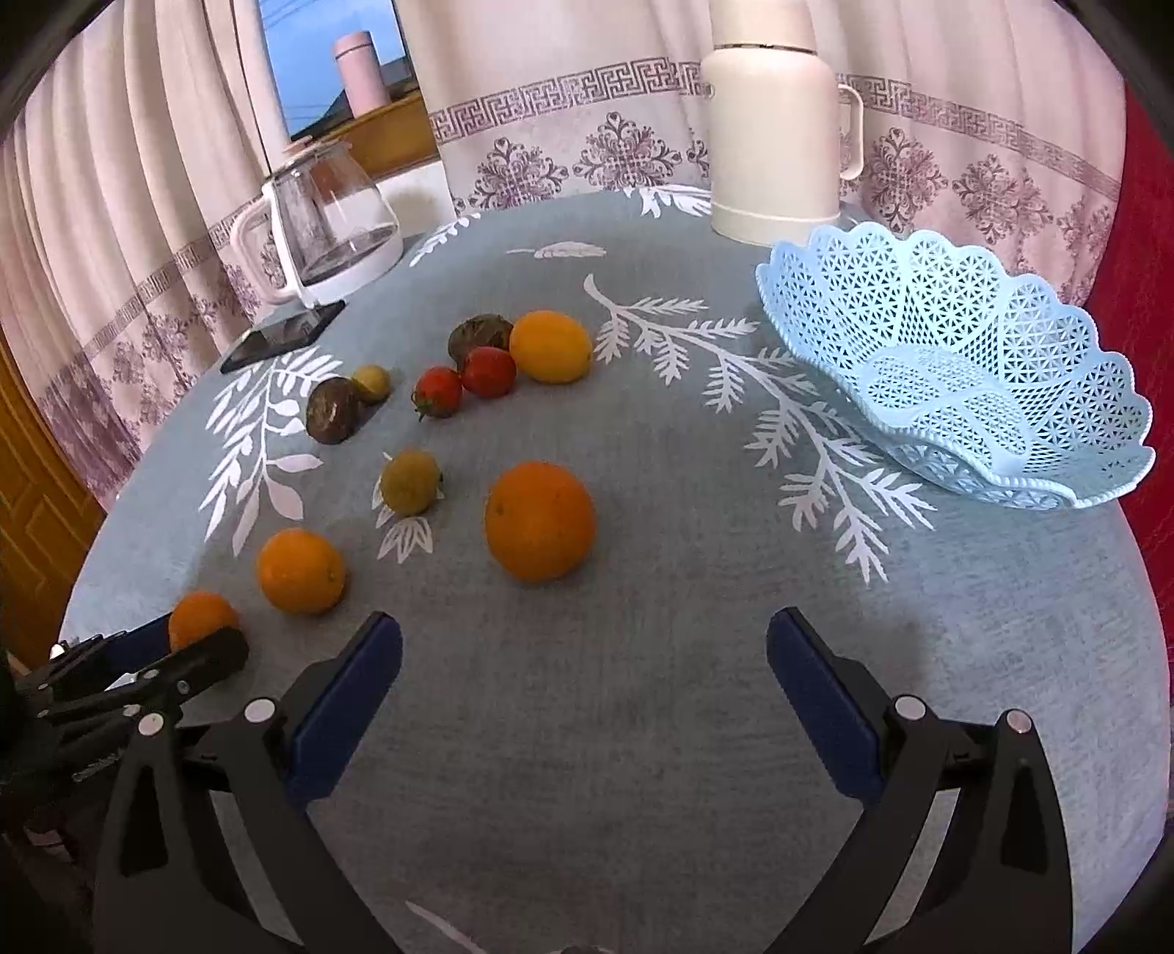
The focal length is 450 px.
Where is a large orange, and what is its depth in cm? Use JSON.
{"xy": [540, 514], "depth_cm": 14.1}
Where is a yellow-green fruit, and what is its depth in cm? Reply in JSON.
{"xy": [409, 478], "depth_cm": 18.1}
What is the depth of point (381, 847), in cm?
9.5
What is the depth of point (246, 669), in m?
0.146
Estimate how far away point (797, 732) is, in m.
0.104
